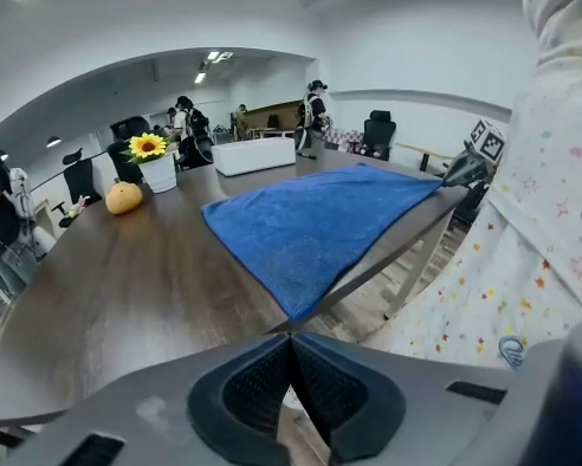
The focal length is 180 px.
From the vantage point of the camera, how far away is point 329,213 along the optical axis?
0.972 ft

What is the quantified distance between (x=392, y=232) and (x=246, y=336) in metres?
0.239

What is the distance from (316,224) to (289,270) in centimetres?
10.3

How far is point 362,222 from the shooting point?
270 mm

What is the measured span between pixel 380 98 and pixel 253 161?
2.957 m

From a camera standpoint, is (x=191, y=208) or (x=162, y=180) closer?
(x=191, y=208)

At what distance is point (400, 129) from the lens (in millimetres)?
2252

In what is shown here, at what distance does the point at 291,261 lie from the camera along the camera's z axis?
0.201 meters

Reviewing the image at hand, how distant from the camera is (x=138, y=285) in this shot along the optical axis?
17.0cm

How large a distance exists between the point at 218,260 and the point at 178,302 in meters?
0.069

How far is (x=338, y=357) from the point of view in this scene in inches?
2.77

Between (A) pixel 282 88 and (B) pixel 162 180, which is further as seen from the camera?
(A) pixel 282 88

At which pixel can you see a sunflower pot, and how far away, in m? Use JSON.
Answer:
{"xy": [150, 156], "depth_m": 0.379}

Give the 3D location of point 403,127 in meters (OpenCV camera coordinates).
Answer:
(1.648, -1.574, 2.199)

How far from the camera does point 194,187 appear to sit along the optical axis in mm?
467

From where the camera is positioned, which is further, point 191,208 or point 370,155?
point 370,155

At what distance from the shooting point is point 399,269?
124.1cm

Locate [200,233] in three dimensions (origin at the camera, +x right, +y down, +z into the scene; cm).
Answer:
(-14.2, -0.1, 26.1)
